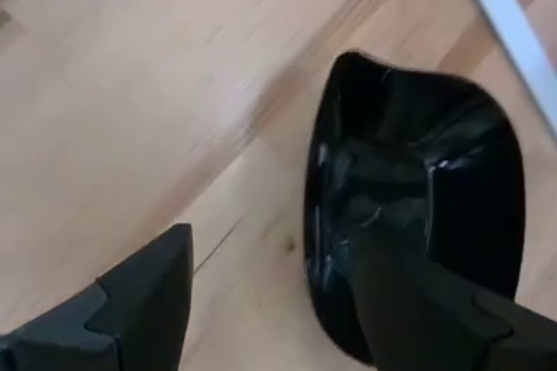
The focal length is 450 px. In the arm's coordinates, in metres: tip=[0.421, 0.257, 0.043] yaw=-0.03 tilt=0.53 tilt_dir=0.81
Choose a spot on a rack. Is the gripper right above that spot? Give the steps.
Rack: at (412, 195)
Where the gripper would land: (250, 241)
Offset right in the picture ≈ 0.048 m
Offset up in the picture ≈ 0.012 m
Picture right, in the arm's axes = (cos(yaw), sin(yaw)) = (cos(-0.03), sin(-0.03)) = (1.000, -0.030)
Picture up, in the arm's axes = (-sin(yaw), cos(yaw)) = (0.030, 1.000)
Move = offset right × picture right + offset up × picture up = 0.048 × (1.000, -0.030) + 0.012 × (0.030, 1.000) = (0.048, 0.011) m
Goal = tip + move = (0.421, 0.257) + (0.048, 0.011) = (0.469, 0.268) m
Length of the move = √(0.048² + 0.011²) = 0.049 m
Lined up (within 0.02 m)? 0.049 ≥ 0.02, so no
